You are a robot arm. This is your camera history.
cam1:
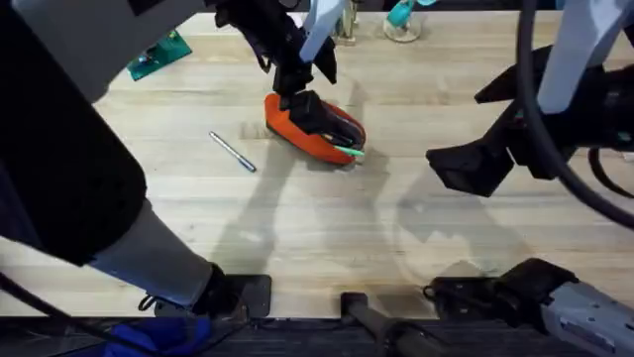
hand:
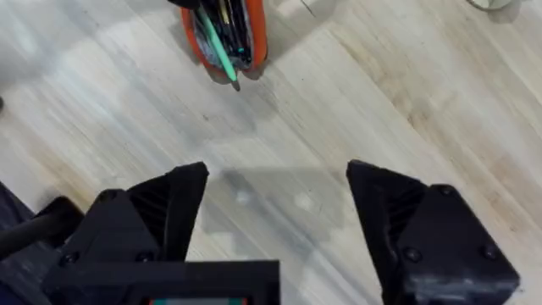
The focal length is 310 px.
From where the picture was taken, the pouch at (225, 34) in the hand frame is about 384 mm away.
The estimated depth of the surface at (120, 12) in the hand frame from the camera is 404 mm.
